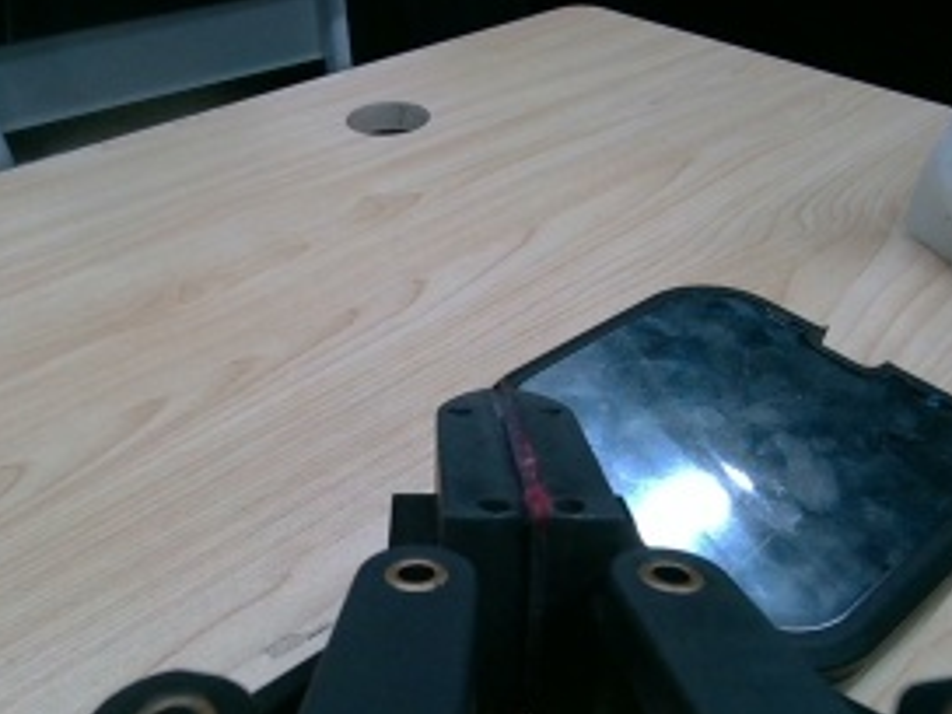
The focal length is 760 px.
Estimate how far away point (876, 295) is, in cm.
30.3
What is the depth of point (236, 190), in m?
0.386
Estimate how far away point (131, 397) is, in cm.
27.4
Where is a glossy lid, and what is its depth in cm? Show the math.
Position in the image: (764, 467)
Edges: (604, 325), (947, 574)
Size in pixels = sqrt((947 - 604)**2 + (574 - 325)**2) = 424 px
Physical size ~ 7.5 cm
Depth = focal length * physical size / size in pixels = 760 * 7.5 / 424 = 13.4 cm
